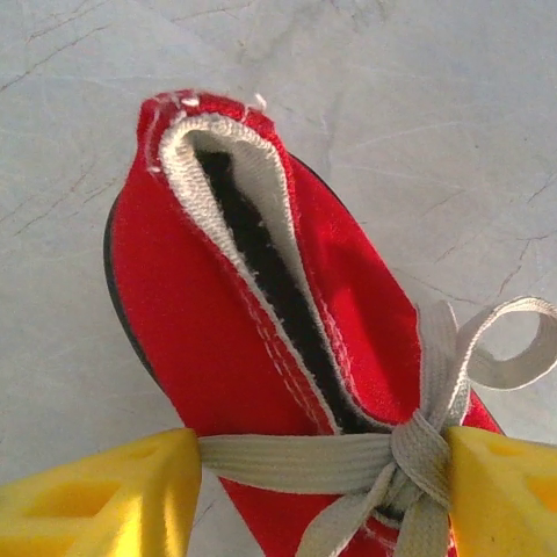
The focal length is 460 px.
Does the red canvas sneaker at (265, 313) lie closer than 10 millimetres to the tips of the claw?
No.
